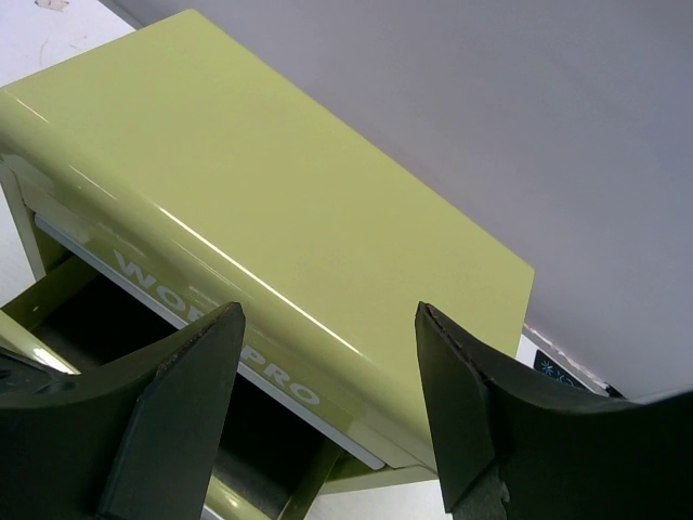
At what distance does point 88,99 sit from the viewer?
197 mm

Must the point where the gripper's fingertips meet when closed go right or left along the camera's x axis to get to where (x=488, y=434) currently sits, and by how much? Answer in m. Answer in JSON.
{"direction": "right", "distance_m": 0.033}

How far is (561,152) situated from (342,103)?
0.24 meters

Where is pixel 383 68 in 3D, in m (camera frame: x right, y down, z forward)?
(0.038, -0.203, 0.435)

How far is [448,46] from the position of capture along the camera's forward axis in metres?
0.39

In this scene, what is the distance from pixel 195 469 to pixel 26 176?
17.1cm

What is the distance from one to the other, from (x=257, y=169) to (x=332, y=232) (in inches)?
2.01

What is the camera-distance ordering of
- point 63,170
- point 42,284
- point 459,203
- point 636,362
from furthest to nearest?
point 636,362 → point 459,203 → point 42,284 → point 63,170

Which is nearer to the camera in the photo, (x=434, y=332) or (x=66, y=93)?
(x=434, y=332)

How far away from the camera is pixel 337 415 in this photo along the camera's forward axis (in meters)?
0.22

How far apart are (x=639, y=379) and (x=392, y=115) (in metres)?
0.46

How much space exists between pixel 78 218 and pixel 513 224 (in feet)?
1.40

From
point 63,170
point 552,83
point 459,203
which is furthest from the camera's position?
point 459,203

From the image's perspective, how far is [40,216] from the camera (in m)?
0.22

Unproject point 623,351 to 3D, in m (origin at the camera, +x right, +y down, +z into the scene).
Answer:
(0.348, 0.107, 0.529)

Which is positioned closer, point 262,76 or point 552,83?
point 262,76

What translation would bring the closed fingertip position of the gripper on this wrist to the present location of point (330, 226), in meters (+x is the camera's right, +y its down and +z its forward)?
(-0.002, -0.037, 0.072)

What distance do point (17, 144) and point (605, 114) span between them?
0.42 metres

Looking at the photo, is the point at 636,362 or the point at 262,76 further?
the point at 636,362

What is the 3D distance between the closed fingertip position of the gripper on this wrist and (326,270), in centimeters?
6.0

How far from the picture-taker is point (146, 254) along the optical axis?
19.7cm

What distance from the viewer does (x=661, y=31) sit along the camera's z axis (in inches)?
12.45

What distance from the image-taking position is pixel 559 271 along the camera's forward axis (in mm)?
496

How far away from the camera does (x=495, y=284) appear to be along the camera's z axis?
253 mm

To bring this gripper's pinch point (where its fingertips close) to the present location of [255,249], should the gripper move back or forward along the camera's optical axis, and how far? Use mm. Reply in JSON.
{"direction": "forward", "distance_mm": 48}

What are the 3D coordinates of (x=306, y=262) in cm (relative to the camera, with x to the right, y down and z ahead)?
(-1.9, -0.2, 20.5)

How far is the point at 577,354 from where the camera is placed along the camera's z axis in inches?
22.40
